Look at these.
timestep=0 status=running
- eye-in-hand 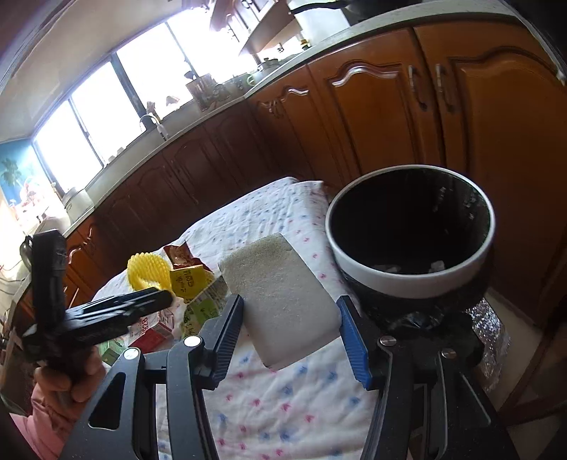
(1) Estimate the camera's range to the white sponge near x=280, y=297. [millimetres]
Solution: about 119 mm
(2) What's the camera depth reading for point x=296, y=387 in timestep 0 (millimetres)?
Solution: about 149 mm
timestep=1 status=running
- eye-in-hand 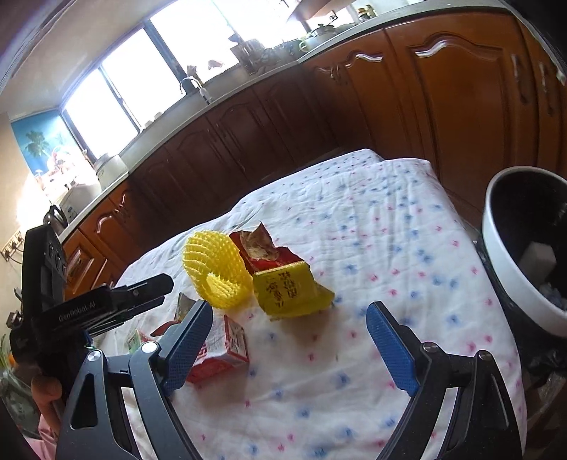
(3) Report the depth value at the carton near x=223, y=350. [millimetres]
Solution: about 175 mm
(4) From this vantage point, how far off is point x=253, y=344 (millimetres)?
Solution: about 201 mm
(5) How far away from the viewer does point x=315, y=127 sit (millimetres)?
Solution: about 1359 mm
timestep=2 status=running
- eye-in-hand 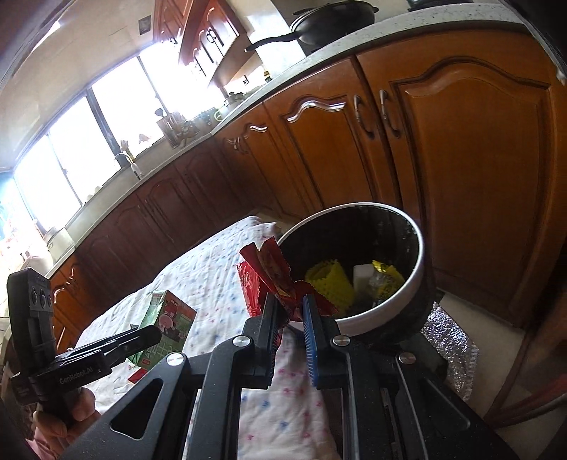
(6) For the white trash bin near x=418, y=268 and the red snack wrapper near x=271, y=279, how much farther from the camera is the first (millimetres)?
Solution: about 56 mm
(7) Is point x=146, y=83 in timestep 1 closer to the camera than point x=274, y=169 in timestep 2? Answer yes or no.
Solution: no
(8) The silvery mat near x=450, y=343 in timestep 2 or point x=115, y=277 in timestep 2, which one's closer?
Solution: the silvery mat near x=450, y=343 in timestep 2
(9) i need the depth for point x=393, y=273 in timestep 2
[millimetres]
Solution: about 250 mm
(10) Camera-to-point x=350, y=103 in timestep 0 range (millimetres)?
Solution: about 564 mm
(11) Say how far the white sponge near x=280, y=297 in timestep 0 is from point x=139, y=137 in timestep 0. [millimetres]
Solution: about 2237 mm
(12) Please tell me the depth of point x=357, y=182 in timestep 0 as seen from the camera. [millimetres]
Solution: about 285 mm
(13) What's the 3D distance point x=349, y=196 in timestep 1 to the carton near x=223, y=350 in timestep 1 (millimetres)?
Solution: about 245 mm
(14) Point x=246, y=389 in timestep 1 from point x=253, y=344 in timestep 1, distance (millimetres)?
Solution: about 48 mm
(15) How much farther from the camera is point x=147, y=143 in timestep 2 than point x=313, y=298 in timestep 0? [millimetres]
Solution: 1467 mm
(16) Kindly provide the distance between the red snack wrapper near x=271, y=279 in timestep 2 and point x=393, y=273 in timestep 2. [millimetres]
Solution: about 193 mm
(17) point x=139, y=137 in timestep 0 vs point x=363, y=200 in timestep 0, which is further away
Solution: point x=139, y=137 in timestep 0
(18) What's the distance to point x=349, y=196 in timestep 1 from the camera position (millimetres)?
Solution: about 289 mm
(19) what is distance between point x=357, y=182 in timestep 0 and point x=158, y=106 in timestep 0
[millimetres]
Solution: about 2122 mm
